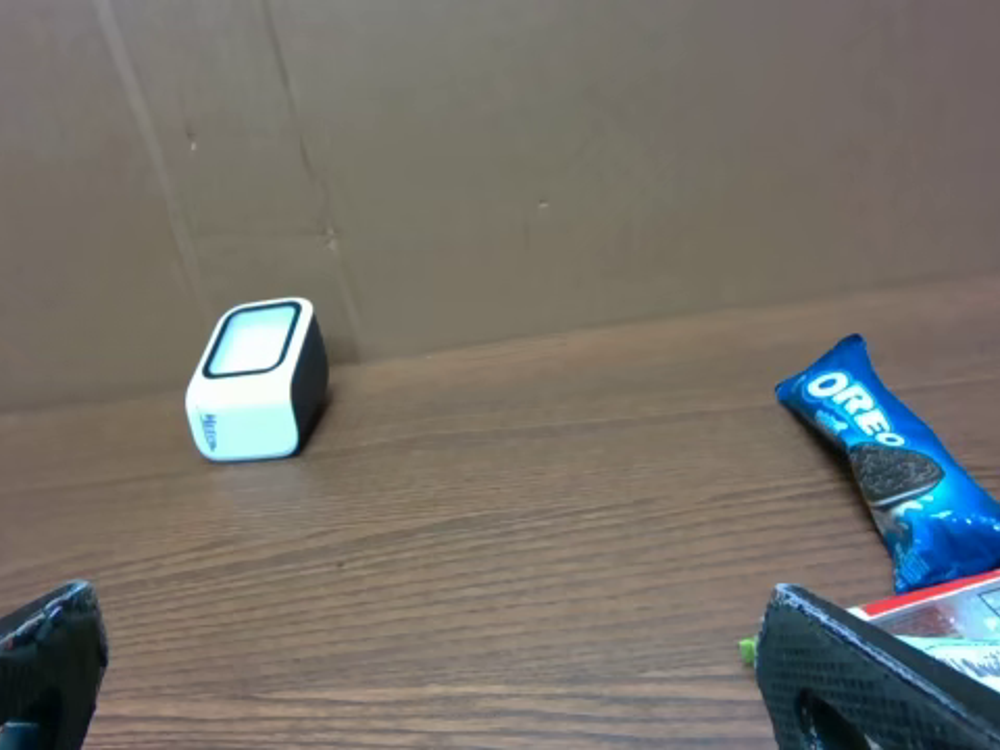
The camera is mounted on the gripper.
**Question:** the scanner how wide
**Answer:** About 0.113 meters.

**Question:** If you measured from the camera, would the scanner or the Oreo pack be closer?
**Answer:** The Oreo pack.

